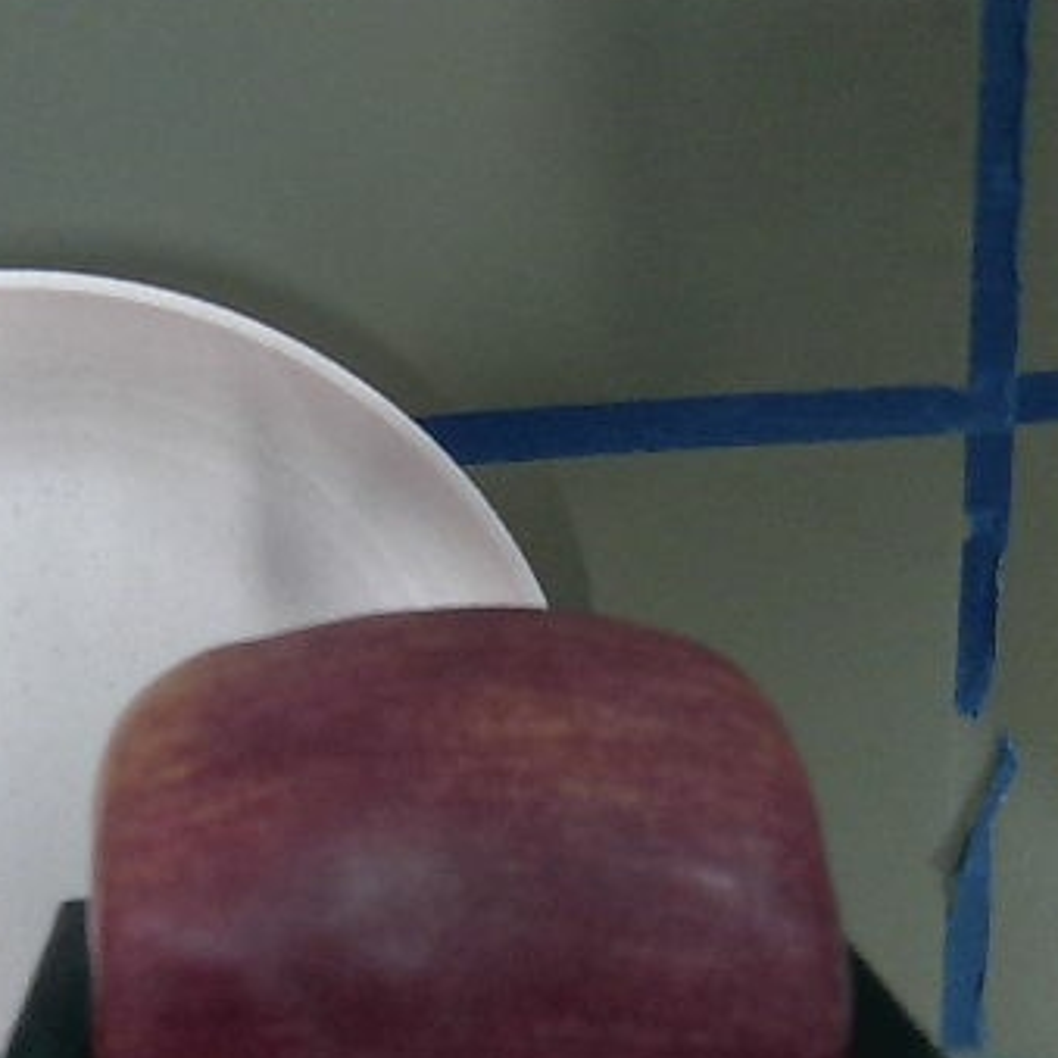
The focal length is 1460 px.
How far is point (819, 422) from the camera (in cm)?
27.8
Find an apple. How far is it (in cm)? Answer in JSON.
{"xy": [472, 972], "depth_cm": 11.9}
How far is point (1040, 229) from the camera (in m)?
0.275
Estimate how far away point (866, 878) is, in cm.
29.9
